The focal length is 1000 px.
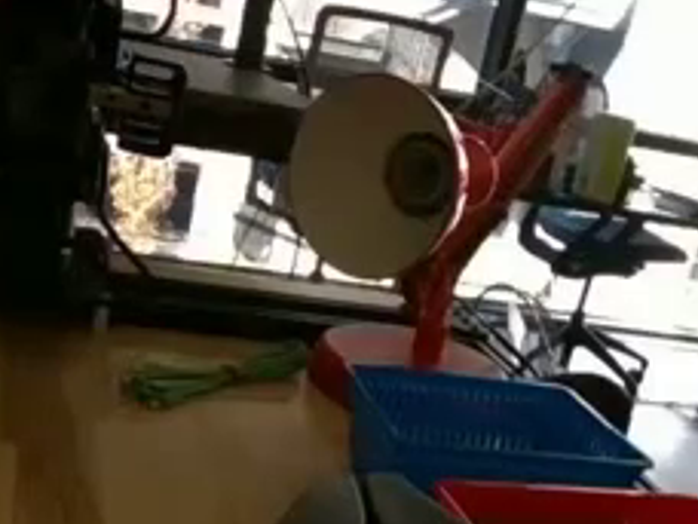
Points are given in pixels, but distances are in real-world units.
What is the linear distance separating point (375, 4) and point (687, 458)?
6.278ft

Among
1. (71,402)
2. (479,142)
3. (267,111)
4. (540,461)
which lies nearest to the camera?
(540,461)

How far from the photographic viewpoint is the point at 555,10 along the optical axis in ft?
12.973

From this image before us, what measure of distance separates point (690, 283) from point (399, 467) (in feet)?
13.033

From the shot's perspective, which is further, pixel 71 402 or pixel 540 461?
pixel 71 402

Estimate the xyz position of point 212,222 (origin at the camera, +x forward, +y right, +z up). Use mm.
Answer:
(2858, -396, 111)

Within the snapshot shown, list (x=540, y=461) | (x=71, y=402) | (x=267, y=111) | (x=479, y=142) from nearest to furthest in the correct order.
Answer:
(x=540, y=461) → (x=71, y=402) → (x=479, y=142) → (x=267, y=111)

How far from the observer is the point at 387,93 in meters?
0.673

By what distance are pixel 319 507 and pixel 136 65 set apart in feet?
1.715

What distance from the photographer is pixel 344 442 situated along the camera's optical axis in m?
0.629

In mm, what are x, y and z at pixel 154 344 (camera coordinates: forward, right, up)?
(720, -144, -61)

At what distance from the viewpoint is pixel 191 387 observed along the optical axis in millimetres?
642

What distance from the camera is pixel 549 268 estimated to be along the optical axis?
123.85 inches

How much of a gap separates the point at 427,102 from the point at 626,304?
3.640 metres

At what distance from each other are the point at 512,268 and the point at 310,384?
2.790 metres

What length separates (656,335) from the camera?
165.61 inches

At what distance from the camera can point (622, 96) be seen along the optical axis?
4092 mm

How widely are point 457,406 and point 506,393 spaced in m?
0.034

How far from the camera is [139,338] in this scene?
2.385 ft

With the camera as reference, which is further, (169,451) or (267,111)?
(267,111)

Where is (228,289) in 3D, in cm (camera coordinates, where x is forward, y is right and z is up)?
(82.4, -10.2, -2.4)

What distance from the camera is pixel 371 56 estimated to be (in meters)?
3.492
